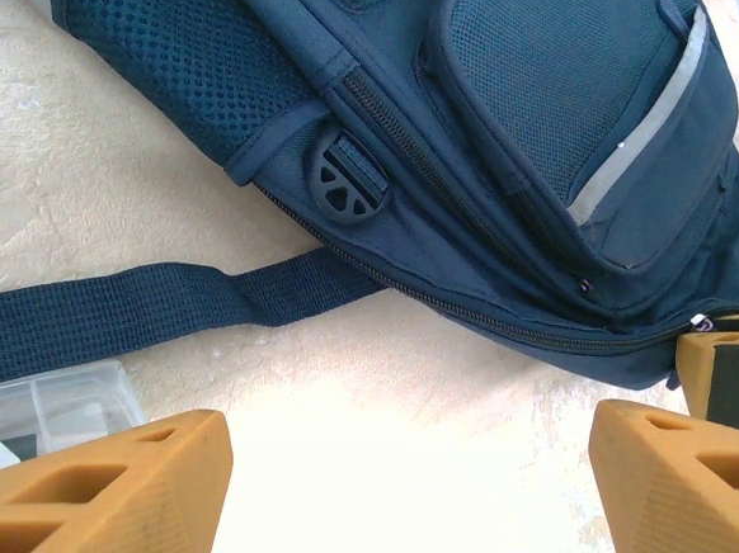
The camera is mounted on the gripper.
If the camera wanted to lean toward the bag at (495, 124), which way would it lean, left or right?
Right.

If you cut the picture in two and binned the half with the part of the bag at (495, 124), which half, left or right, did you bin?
Right.

